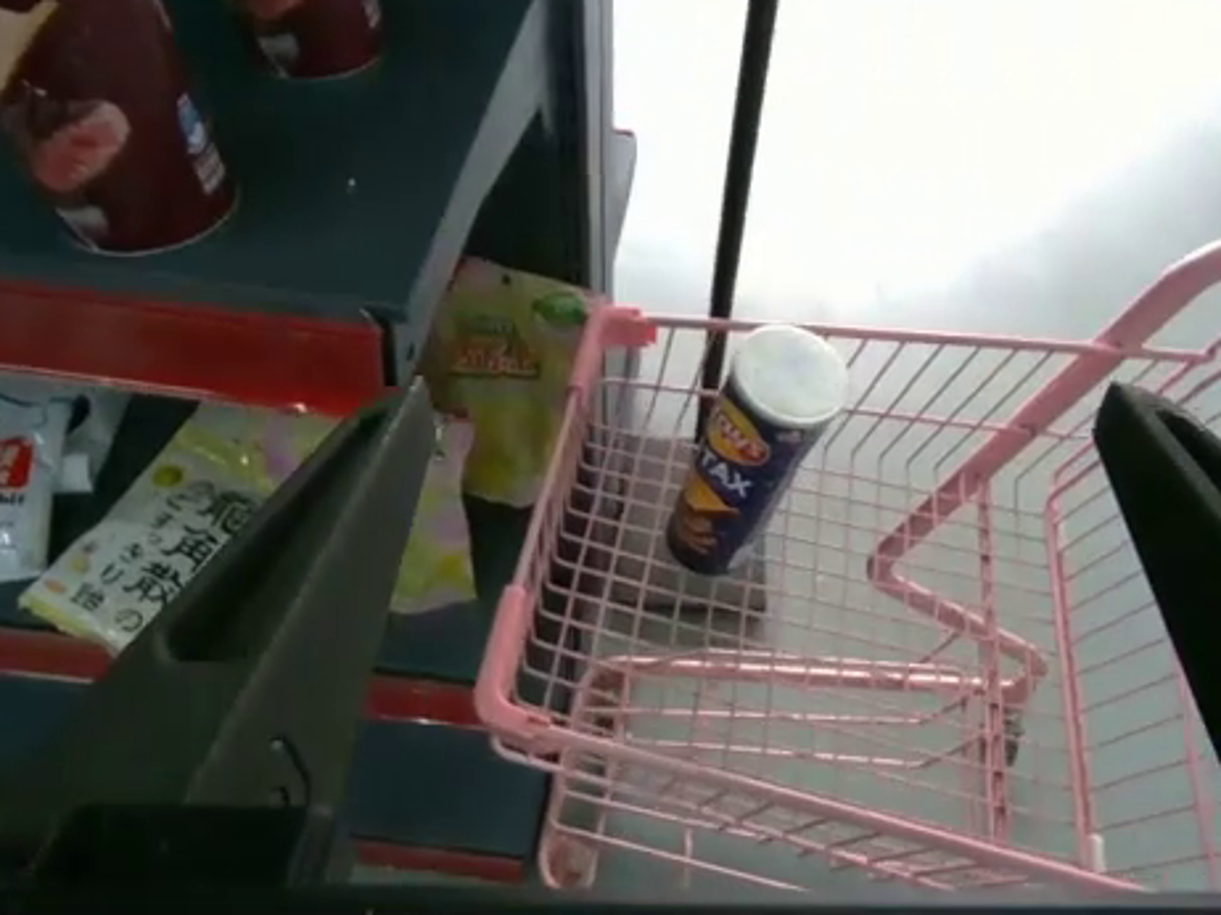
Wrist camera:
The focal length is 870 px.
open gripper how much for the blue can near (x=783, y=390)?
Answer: Approximately 5.9 centimeters.
